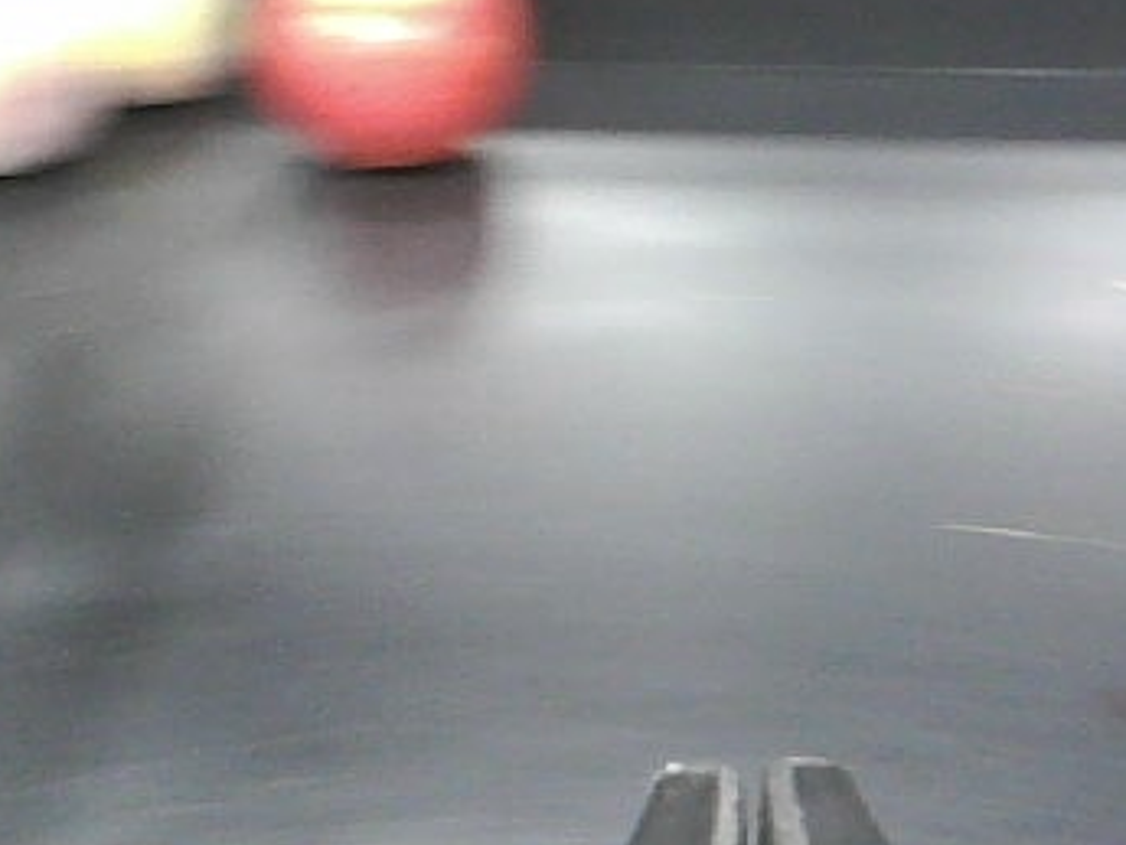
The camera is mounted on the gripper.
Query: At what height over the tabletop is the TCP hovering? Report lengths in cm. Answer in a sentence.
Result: The tips are 22.5 cm up.
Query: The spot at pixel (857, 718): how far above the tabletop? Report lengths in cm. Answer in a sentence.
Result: It's 0.0 cm up.
